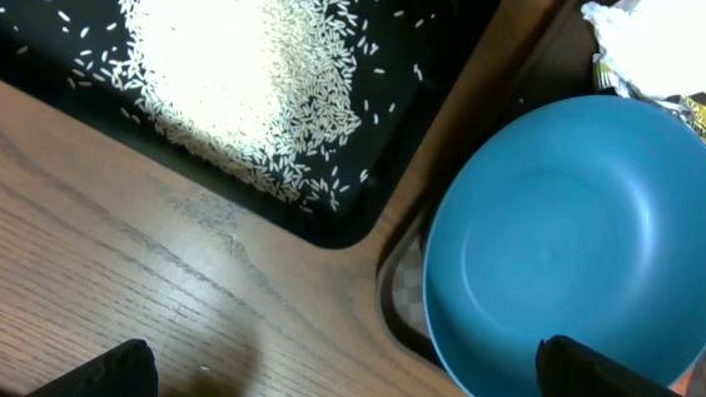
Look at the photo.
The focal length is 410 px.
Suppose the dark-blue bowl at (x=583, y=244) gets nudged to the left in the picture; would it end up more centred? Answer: Yes
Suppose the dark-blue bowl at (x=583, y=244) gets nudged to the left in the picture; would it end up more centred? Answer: Yes
